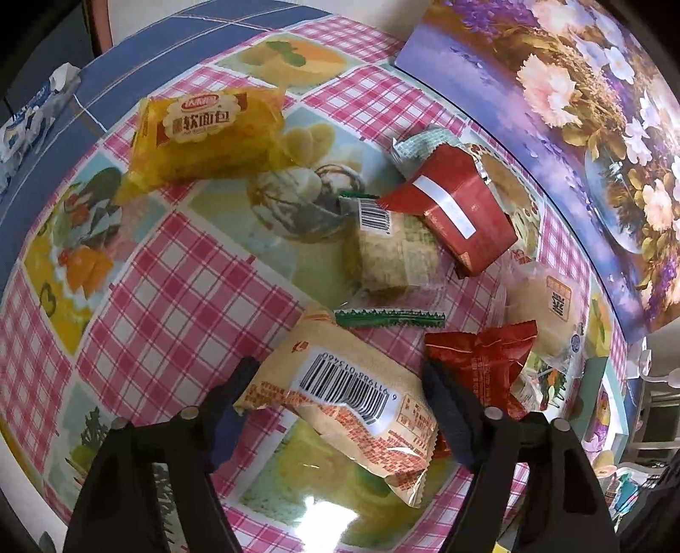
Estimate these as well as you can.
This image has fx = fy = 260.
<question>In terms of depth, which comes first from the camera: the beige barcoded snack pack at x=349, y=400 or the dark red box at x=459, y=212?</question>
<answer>The beige barcoded snack pack sits closer.</answer>
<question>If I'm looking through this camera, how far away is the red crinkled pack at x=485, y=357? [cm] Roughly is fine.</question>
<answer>Roughly 11 cm.</answer>
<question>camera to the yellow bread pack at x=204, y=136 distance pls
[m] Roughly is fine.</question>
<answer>Looks like 0.10 m.</answer>
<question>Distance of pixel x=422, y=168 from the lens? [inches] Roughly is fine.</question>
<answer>I'd estimate 5 in.</answer>
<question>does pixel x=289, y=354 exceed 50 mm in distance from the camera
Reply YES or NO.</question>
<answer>YES.</answer>
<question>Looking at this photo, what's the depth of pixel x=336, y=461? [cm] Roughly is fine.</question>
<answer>It's about 12 cm away.</answer>
